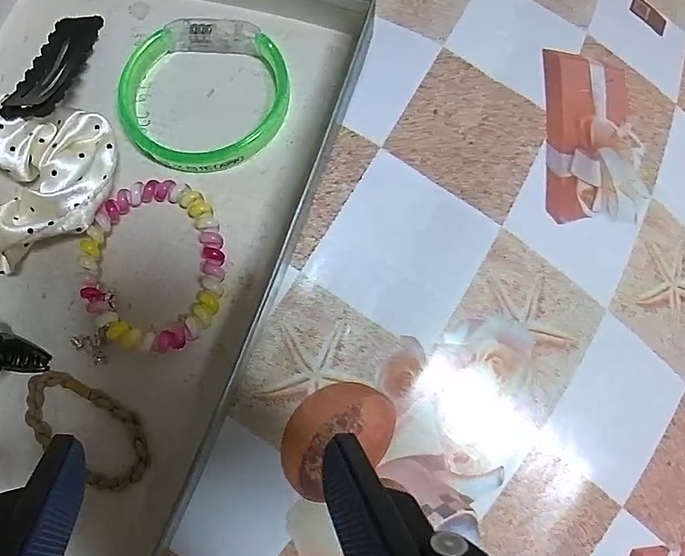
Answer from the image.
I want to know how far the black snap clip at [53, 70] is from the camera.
20.3 cm, roughly.

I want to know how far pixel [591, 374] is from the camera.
21.3 cm, roughly.

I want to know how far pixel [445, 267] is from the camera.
21.8 cm, roughly.

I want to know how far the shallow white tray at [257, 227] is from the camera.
21.4 cm, roughly.

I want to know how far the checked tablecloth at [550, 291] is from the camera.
21.8 cm, roughly.

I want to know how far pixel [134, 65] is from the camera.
20.9 cm, roughly.

